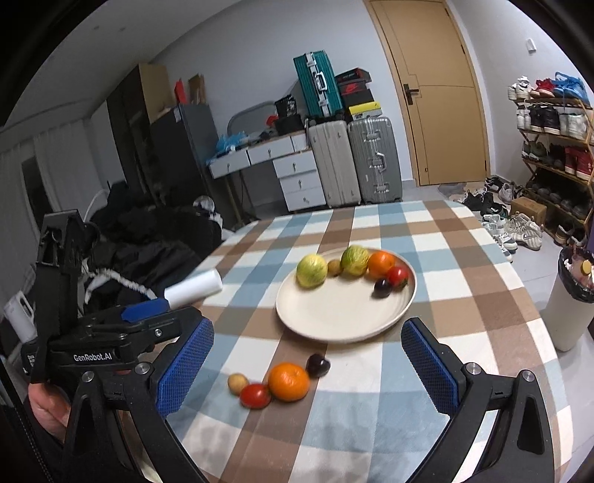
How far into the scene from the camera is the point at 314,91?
57.19 inches

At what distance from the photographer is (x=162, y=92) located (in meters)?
1.788

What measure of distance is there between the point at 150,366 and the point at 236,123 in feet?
8.465

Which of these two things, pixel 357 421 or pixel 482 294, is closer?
pixel 357 421

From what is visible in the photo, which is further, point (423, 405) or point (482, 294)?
point (482, 294)

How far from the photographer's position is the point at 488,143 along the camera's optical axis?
5.278 feet

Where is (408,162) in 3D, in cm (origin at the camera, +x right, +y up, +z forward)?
(100.6, 95.3, 199.7)

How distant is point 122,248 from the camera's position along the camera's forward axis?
630 mm

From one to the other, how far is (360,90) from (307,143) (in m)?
0.658

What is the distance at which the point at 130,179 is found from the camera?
2.177m

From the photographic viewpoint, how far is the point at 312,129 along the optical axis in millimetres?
1594

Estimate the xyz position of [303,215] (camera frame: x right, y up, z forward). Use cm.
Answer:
(-1.4, 12.7, 69.4)

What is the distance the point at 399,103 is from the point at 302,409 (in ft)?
7.821

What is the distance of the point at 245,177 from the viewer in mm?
2327

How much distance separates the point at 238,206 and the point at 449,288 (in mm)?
2402

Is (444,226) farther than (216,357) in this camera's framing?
Yes

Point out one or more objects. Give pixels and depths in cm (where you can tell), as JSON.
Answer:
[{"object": "cream plate", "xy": [334, 312], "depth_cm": 30.5}, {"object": "small tan fruit", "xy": [238, 383], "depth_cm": 21.5}, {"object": "tomato", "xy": [255, 396], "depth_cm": 19.5}, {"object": "black liner", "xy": [564, 278]}, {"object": "dark plum", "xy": [318, 365], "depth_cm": 21.9}]

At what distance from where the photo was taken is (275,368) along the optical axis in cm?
20.9
